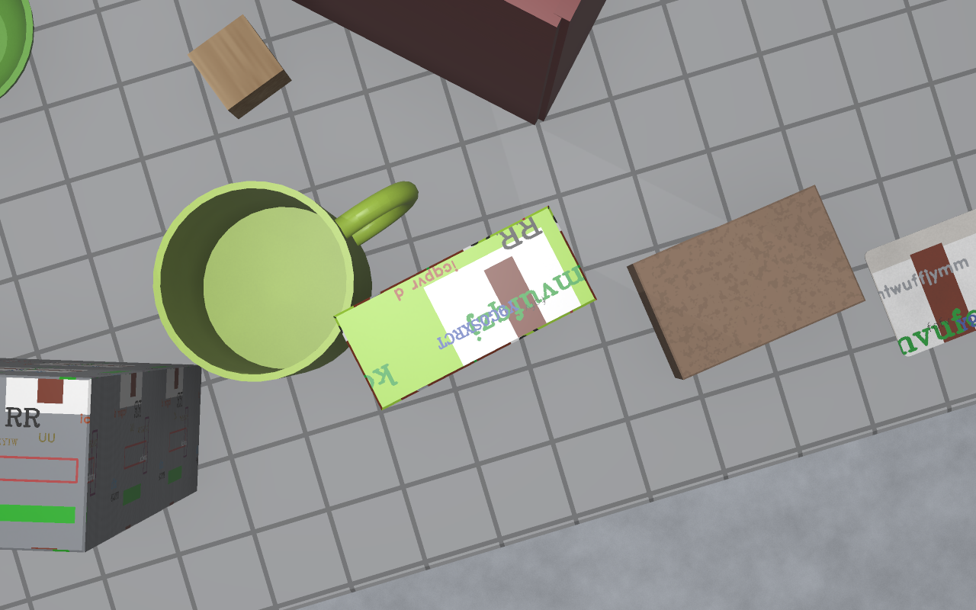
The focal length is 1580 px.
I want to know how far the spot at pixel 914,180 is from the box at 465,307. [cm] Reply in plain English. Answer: The vector from the spot at pixel 914,180 to the box at 465,307 has a length of 29.3 centimetres.
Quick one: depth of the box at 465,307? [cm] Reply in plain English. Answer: From where the picture was taken, the box at 465,307 is about 55.9 centimetres away.
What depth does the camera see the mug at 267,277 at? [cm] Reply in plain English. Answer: The depth of the mug at 267,277 is 74.8 centimetres.
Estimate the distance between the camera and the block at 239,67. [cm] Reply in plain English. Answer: The block at 239,67 sits 72.2 centimetres from the camera.
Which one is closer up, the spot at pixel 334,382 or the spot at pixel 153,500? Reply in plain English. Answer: Between the spot at pixel 334,382 and the spot at pixel 153,500, the one closer to the camera is the spot at pixel 153,500.
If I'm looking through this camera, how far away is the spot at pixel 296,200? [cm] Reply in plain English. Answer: In camera coordinates, the spot at pixel 296,200 has a depth of 66.8 centimetres.
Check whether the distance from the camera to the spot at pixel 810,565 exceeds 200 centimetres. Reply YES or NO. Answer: NO
